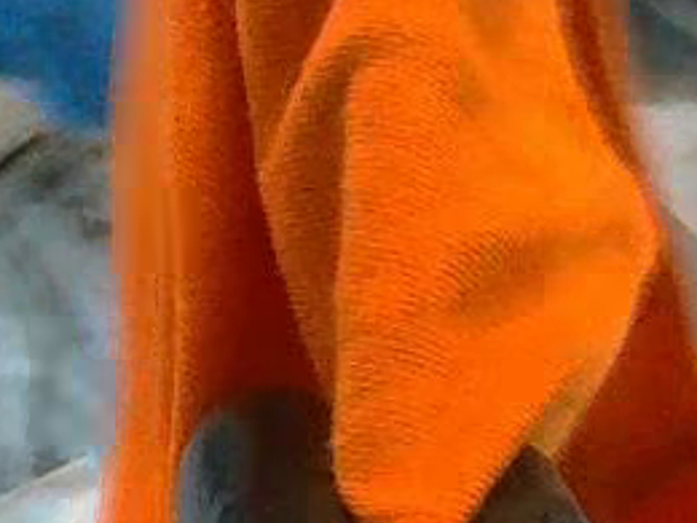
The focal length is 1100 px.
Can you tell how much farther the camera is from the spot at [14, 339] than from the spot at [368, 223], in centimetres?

102.9 cm

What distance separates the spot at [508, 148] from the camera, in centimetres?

8.0 cm

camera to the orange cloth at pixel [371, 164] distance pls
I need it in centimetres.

7.6 cm

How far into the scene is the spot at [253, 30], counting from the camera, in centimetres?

8.6 cm

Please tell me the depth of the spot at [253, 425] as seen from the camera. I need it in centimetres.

7.5 cm

